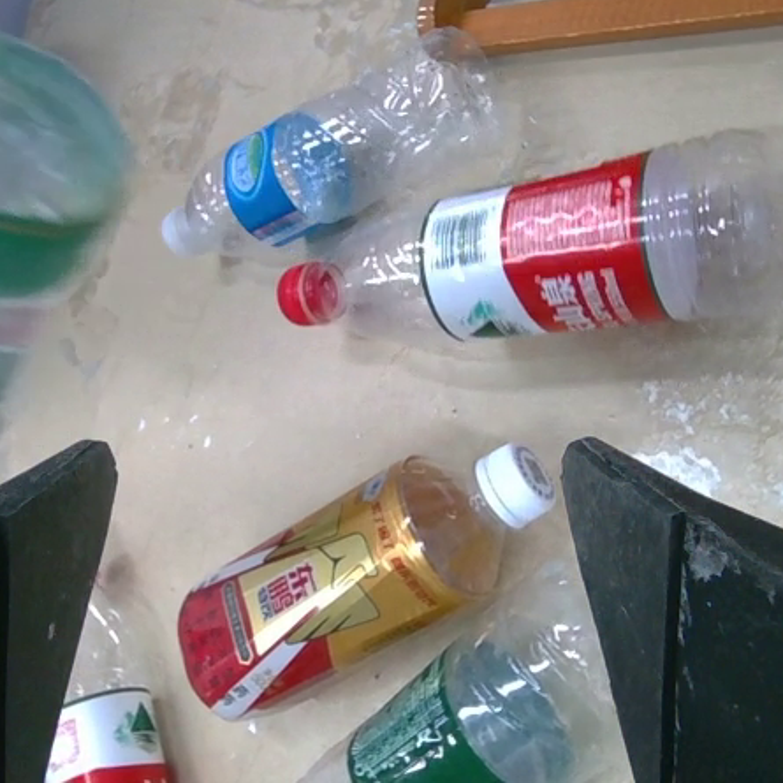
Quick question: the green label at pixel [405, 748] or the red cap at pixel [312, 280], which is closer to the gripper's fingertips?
the green label
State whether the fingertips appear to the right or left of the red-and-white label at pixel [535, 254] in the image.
left
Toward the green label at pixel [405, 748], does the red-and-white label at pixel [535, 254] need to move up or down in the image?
down
